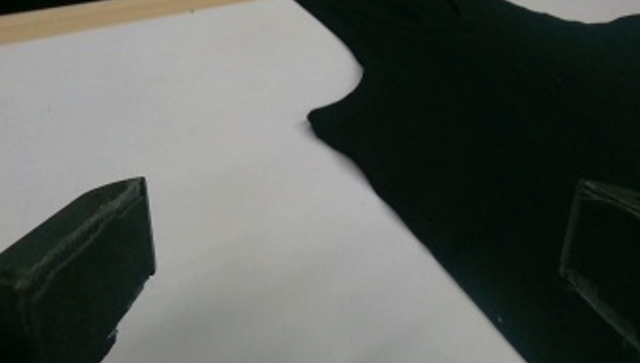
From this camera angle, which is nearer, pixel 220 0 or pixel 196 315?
pixel 196 315

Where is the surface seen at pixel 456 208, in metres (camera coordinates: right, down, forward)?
(0.076, 0.015, 0.236)

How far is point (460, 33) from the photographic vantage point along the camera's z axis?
0.381 metres

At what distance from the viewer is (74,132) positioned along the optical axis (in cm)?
25.3

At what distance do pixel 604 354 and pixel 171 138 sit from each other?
25.0cm

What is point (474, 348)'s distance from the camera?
0.611ft

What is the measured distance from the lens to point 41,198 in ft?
0.717

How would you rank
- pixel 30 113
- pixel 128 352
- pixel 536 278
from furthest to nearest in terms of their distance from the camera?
1. pixel 30 113
2. pixel 536 278
3. pixel 128 352

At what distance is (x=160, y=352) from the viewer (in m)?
0.173

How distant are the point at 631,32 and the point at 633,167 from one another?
0.214m

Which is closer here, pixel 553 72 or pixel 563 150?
pixel 563 150

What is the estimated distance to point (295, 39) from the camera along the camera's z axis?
1.157 feet

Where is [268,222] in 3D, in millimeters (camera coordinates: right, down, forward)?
(-27, 21, 222)

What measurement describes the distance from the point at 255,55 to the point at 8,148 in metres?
0.176

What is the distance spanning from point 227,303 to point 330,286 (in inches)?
1.88

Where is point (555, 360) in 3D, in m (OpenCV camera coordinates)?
(0.102, 0.077, 0.185)

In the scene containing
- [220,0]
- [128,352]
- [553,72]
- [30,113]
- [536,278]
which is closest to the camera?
[128,352]

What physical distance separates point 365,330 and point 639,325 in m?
0.126

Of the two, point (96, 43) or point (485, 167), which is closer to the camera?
point (485, 167)

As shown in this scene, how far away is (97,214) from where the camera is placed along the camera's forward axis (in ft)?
0.237

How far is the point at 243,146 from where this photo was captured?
0.848 feet

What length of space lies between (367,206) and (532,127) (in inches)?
5.76

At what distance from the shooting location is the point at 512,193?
249 mm
